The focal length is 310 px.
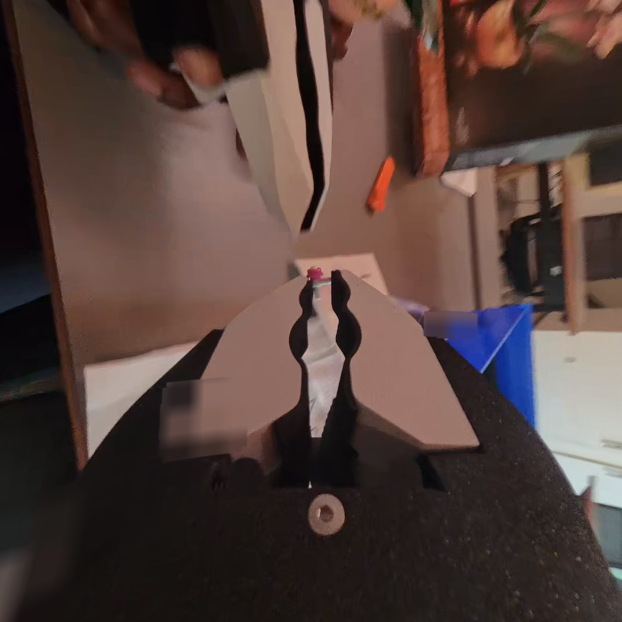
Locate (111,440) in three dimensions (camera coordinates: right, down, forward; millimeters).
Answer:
(-41, 27, 67)

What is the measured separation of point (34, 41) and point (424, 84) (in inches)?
12.99

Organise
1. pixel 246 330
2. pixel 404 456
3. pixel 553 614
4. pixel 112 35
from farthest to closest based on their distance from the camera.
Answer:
pixel 112 35
pixel 246 330
pixel 404 456
pixel 553 614

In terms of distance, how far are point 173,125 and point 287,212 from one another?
113 mm

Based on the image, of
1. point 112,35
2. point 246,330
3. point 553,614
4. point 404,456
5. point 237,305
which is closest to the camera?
point 553,614

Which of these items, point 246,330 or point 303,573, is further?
point 246,330

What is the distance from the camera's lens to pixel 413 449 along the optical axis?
0.063m

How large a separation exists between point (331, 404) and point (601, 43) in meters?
0.423

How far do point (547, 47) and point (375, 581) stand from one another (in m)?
0.445

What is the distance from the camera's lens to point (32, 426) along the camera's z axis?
18.2 centimetres

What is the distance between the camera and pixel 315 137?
0.418ft

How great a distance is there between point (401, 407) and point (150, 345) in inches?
5.67

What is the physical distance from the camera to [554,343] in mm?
3880

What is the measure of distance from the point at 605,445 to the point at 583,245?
126.44 inches

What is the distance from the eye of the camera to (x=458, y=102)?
31.1cm

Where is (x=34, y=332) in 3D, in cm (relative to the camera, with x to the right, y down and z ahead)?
(-26.1, 2.0, 30.8)

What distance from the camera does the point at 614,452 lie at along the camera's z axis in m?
3.607

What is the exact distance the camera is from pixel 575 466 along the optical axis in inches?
153.41

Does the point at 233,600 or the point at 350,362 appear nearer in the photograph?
the point at 233,600

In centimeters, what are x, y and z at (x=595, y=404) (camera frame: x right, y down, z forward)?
(356.3, 116.2, 367.5)

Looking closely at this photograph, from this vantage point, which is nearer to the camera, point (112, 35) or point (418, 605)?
point (418, 605)

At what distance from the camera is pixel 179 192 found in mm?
179

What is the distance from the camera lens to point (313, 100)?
125 millimetres
